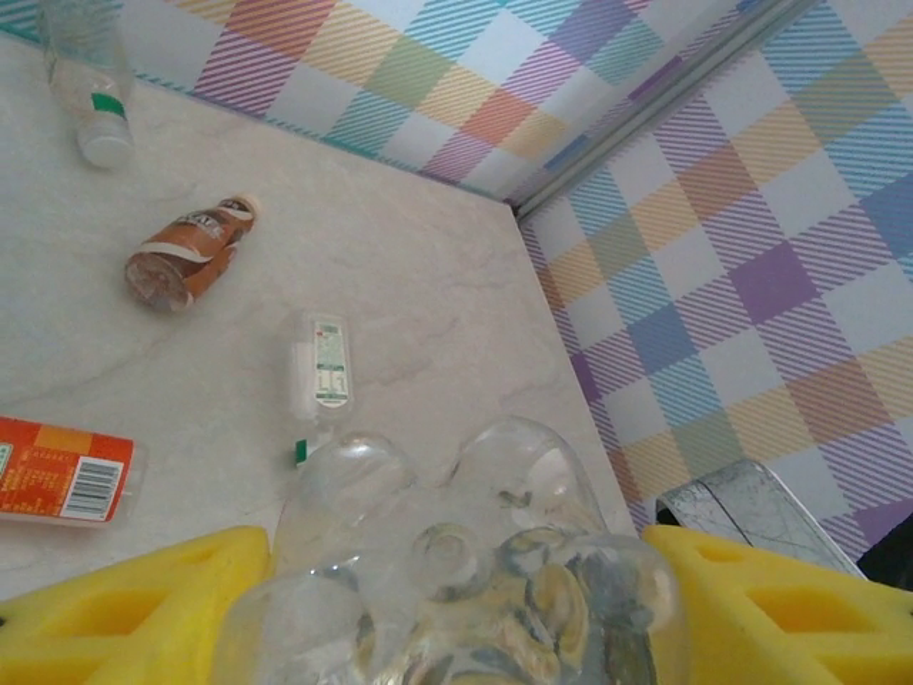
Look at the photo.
* **the brown bottle width across:** 5.6cm.
* **the white cap @ (x=103, y=134) distance from lens:** 46.5cm.
* **distance the white cap @ (x=103, y=134) to the brown bottle @ (x=181, y=260):** 13.8cm.
